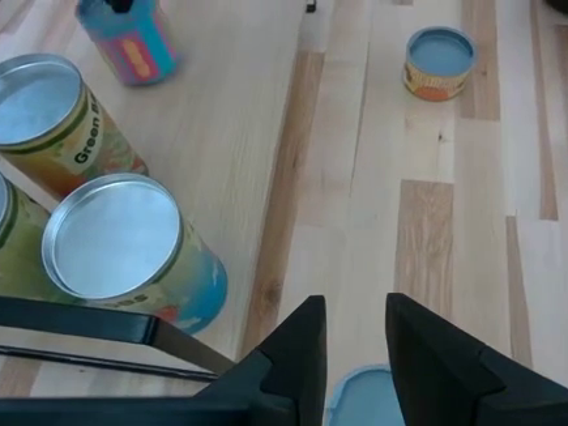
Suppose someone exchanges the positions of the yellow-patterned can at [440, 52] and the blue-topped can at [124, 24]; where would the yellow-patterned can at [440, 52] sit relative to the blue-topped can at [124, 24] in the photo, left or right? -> Left
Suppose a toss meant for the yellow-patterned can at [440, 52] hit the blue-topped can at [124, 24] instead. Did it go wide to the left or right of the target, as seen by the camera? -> Left
